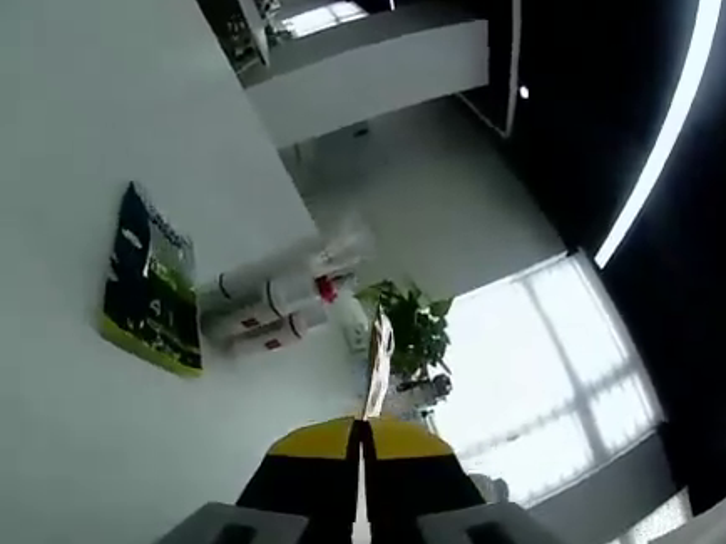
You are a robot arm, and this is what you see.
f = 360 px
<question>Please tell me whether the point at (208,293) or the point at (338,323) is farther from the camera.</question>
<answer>point at (338,323)</answer>
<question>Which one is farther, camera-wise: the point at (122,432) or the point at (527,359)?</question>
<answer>point at (527,359)</answer>
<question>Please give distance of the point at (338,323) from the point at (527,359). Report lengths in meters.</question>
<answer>1.948</answer>
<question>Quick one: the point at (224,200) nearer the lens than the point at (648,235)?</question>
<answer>Yes.</answer>
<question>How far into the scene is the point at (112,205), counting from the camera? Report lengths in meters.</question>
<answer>0.233</answer>
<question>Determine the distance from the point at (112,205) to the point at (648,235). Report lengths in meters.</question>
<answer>3.050</answer>
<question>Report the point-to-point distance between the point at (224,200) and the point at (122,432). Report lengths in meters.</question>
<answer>0.404</answer>
